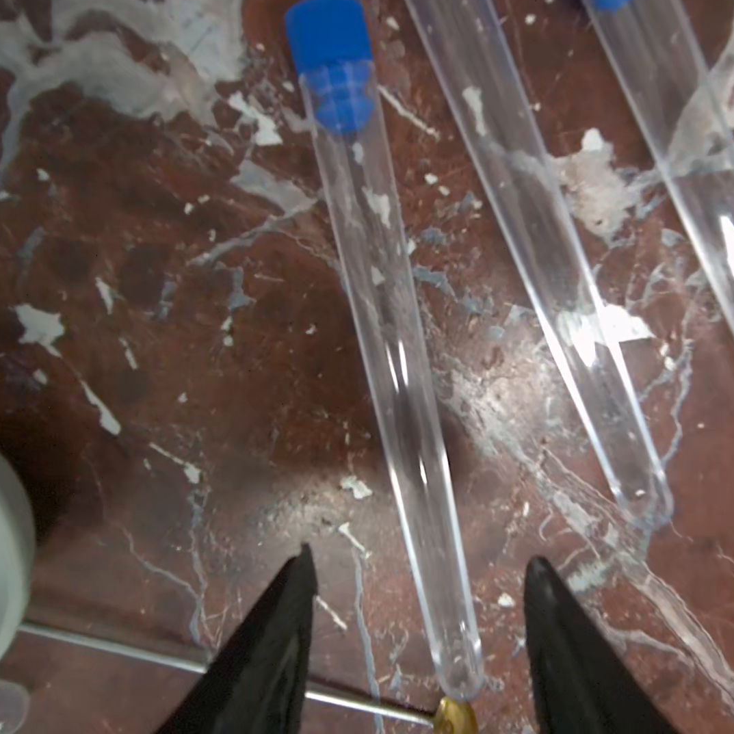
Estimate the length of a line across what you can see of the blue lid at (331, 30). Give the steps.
Real size ≈ 1.6 cm
Opposite edges: (288, 39), (365, 23)
Size in the image = √((365 - 288)² + (39 - 23)²) = 79 px
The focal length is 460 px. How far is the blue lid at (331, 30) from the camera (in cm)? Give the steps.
Depth = focal length · real size / size in the image = 460 · 1.6 / 79 = 9.3 cm
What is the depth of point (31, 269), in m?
0.102
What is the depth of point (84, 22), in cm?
9.3
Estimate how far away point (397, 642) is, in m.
0.132
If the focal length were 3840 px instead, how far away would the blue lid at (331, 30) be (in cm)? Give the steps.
Depth = focal length · real size / size in the image = 3840 · 1.6 / 79 = 77.8 cm
